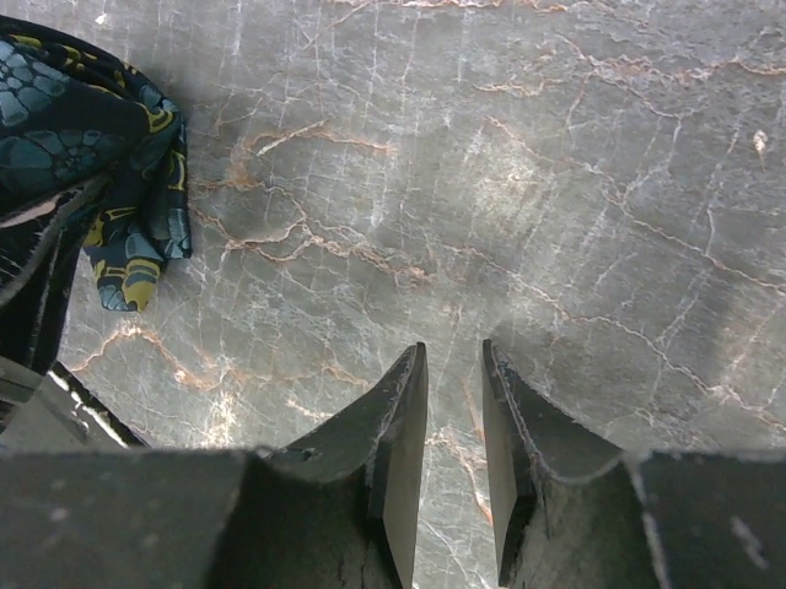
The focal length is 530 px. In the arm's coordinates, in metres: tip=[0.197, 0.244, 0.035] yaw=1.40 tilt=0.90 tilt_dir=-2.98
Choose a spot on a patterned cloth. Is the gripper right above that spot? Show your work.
Patterned cloth: at (62, 128)
Going straight down, the gripper lands at: (486, 342)
Offset right in the image ≈ -0.124 m
Offset up in the image ≈ 0.069 m
Image right, in the arm's axes = (cos(yaw), sin(yaw)) = (cos(1.40), sin(1.40)) = (0.170, 0.985)
Image up, in the arm's axes = (-sin(yaw), cos(yaw)) = (-0.985, 0.170)
Move = offset right × image right + offset up × image up = -0.124 × (0.170, 0.985) + 0.069 × (-0.985, 0.170) = (-0.089, -0.110) m
New position = tip + move = (0.197, 0.244) + (-0.089, -0.110) = (0.108, 0.134) m
Distance to move = √((-0.089)² + (-0.110)²) = 0.141 m
Lined up (within 0.02 m)? 0.141 ≥ 0.02, so no
